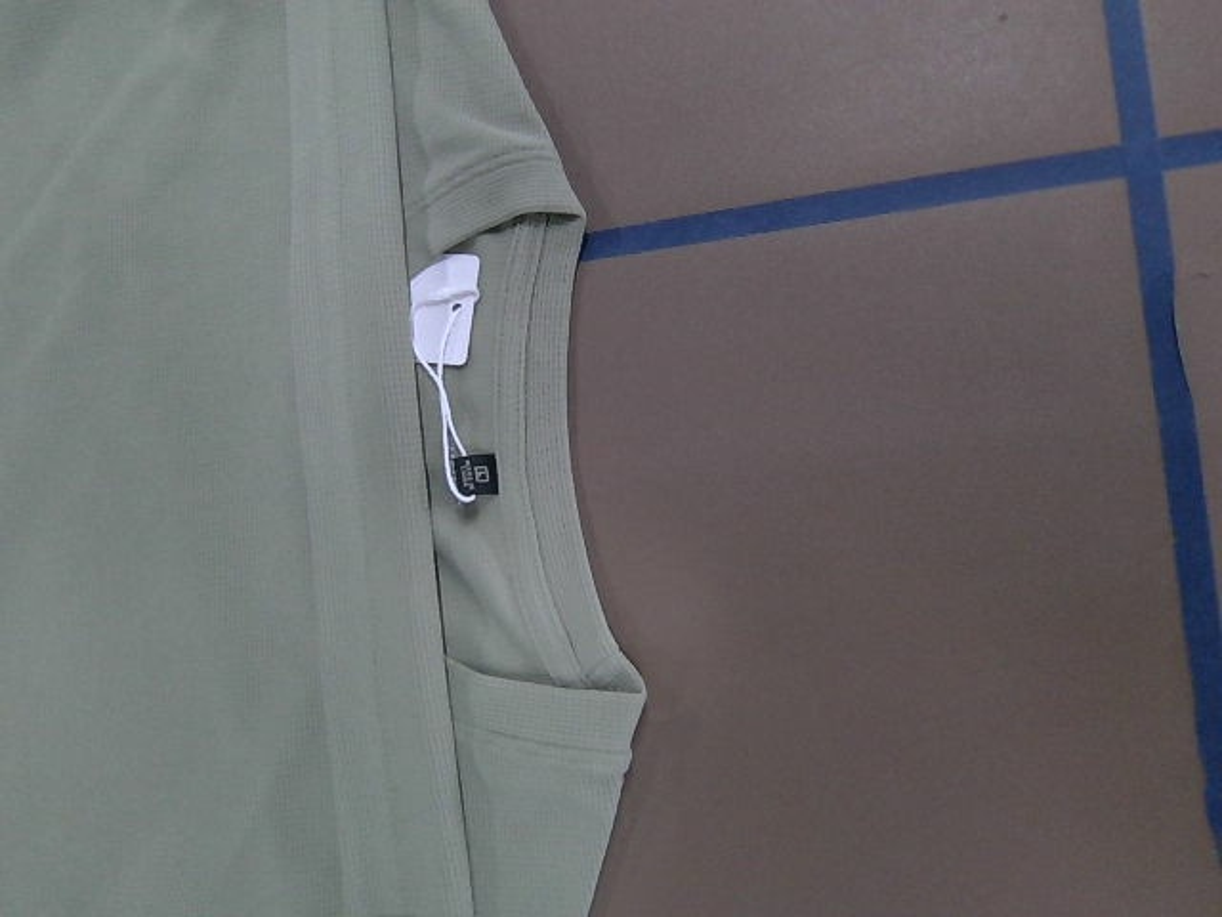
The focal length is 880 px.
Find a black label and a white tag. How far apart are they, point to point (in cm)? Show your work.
Black label: pixel (472, 469), depth ~ 30.3 cm
White tag: pixel (447, 285), depth ~ 31.1 cm
Gap in the image plane ~ 6.5 cm
Depth gap = 31.1 - 30.3 = 0.8 cm
Distance = sqrt(gap in the image plane**2 + depth gap**2) = sqrt(6.5**2 + 0.8**2) = 6.5 cm
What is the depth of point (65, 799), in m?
0.33
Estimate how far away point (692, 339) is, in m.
0.29
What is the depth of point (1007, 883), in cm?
25.9
